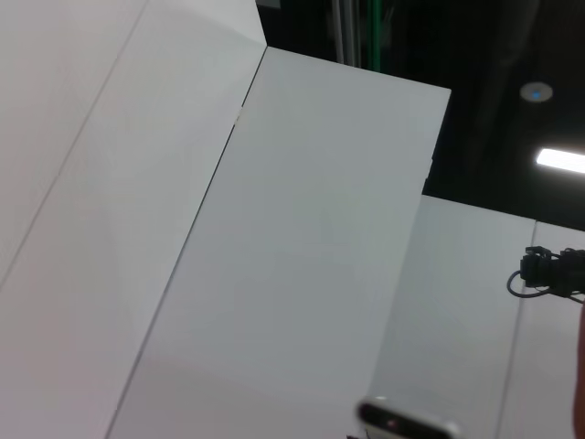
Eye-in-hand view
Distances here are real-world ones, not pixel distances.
Give an estimate of the distance between pixel x=289, y=373 and pixel x=311, y=226.
25.5 cm
farther from camera: pixel x=289, y=382 or pixel x=345, y=168?
pixel x=345, y=168
Now find how far pixel x=331, y=341 is from pixel x=345, y=168.
32.1 cm
What distance is pixel x=289, y=373 from the camera at?
88.1 cm
